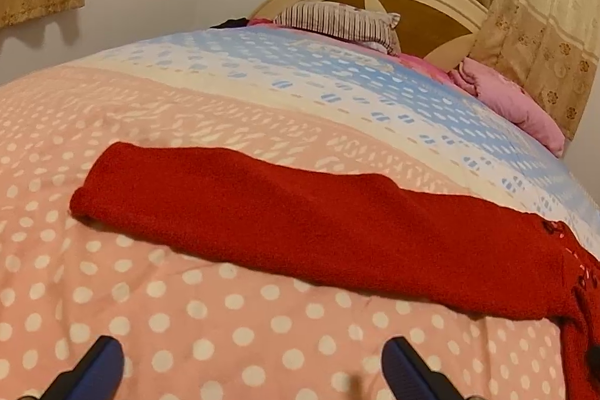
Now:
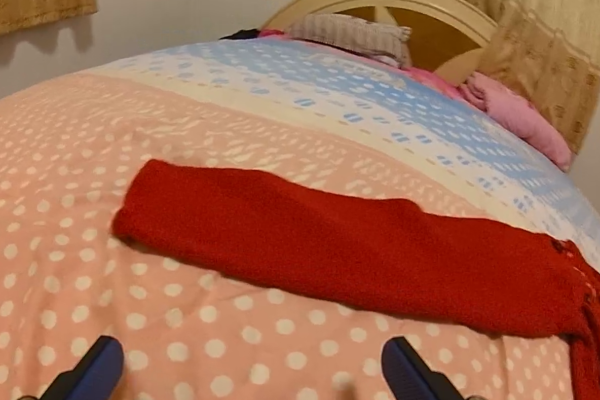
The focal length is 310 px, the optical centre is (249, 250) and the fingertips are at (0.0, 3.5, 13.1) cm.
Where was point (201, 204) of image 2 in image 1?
[160, 182]
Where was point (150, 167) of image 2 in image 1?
[113, 149]
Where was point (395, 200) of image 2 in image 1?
[368, 175]
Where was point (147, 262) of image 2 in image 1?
[102, 240]
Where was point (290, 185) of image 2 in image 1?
[256, 162]
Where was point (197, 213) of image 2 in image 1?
[155, 191]
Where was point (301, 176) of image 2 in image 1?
[269, 153]
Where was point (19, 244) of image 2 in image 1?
out of view
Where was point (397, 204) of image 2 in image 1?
[370, 179]
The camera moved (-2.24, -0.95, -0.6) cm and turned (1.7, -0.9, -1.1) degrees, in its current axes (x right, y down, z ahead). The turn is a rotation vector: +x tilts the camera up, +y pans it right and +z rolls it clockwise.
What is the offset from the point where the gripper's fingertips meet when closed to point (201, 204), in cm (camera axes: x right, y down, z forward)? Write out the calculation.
Same point in image 1: (160, 182)
Lens distortion: too large to triangulate
Depth by eye ≈ 20.1 cm
Right of the camera = (x - centre x) · depth / focal length = (201 - 249) · 20.1 / 310 = -3.1 cm
Down from the camera = (y - centre y) · depth / focal length = (204 - 250) · 20.1 / 310 = -3.0 cm
Offset = (right, down, depth) - fingertips = (-3.1, -3.0, 20.1) - (0.0, 3.5, 13.1) = (-3.1, -6.5, 7.0) cm
Between the fingers? no
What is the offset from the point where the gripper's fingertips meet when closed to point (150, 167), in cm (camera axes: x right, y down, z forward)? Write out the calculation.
Same point in image 1: (113, 149)
Lens distortion: too large to triangulate
Depth by eye ≈ 21.8 cm
Right of the camera ≈ -7.4 cm
Down from the camera ≈ -6.2 cm
Offset = (right, down, depth) - fingertips = (-7.4, -6.2, 21.8) - (0.0, 3.5, 13.1) = (-7.4, -9.7, 8.7) cm
Between the fingers? no
